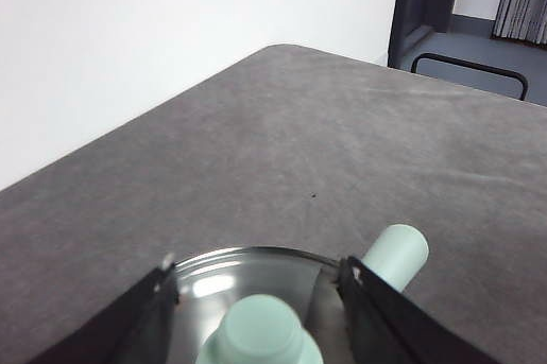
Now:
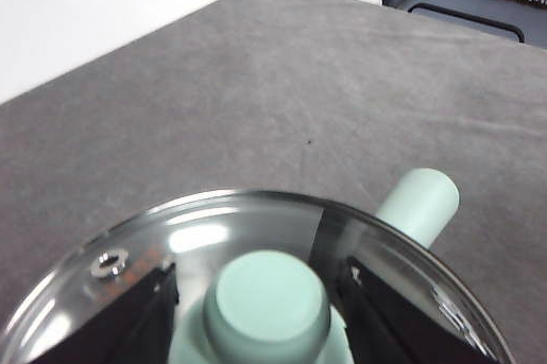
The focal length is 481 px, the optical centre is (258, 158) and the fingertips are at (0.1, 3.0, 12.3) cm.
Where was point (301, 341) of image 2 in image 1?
[284, 356]
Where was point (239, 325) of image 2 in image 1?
[241, 346]
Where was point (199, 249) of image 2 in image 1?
[216, 297]
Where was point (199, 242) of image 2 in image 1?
[216, 291]
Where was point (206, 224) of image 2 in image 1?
[221, 274]
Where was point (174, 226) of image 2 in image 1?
[197, 276]
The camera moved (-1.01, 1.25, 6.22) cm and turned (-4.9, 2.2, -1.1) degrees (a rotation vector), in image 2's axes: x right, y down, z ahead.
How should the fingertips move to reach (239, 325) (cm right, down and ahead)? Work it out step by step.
Match in image 1: (241, 346)
Lens distortion: small
Without the rotation = (241, 346) rotated by (4.9, -2.2, 1.1) degrees = (220, 300)
Parallax in y = 300 - 325 = -25 px
Pixels from centre = 300 - 158 = 142 px
Depth = (focal length * move down - pixels from centre * move ahead) / parallax = (481 * 1.25 - 142 * 6.22) / (-25) = (601.25 - 883.24) / (-25) = -281.99 / (-25) = 11.3 cm
Right of the camera = (x - centre x) * depth / focal length = (239 - 258) * 11.3 / 481 = -0.4 cm
Down from the camera = (y - centre y) * depth / focal length = (325 - 158) * 11.3 / 481 = 3.9 cm
Offset = (right, down, depth) - fingertips = (-0.4, 3.9, 11.3) - (0.1, 3.0, 12.3) = (-0.5, 0.9, -1.0) cm
Between the fingers? yes
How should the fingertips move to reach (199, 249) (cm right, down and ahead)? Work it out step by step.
Match in image 1: (216, 297)
Lens distortion: small
Without the rotation = (216, 297) rotated by (4.9, -2.2, 1.1) degrees = (196, 253)
Parallax in y = 253 - 249 = 4 px, too small to triangulate
Depth by eye ~ 18.8 cm
Right of the camera = (x - centre x) * depth / focal length = (199 - 258) * 18.8 / 481 = -2.3 cm
Down from the camera = (y - centre y) * depth / focal length = (249 - 158) * 18.8 / 481 = 3.6 cm
Offset = (right, down, depth) - fingertips = (-2.3, 3.6, 18.8) - (0.1, 3.0, 12.3) = (-2.4, 0.6, 6.5) cm
Between the fingers? no
